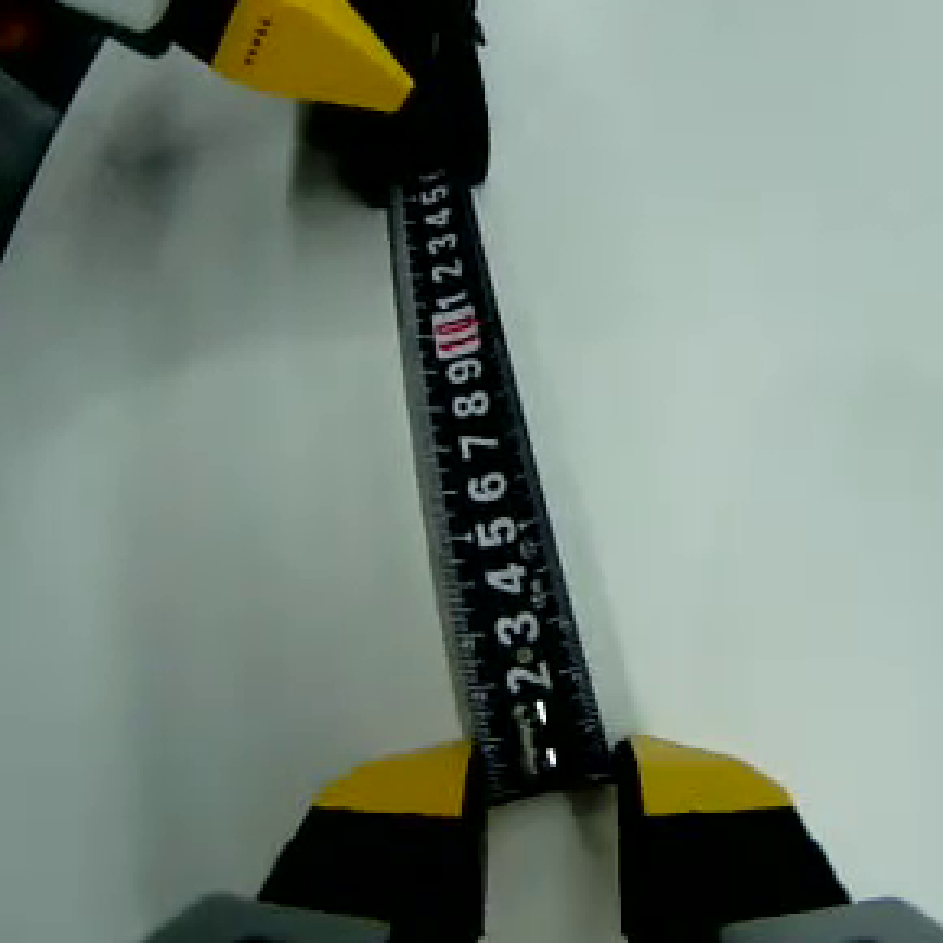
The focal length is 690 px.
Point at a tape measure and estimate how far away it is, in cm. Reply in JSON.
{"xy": [515, 642], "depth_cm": 12.4}
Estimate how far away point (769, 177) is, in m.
0.19
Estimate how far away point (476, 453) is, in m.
0.15
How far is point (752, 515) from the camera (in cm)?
14.7
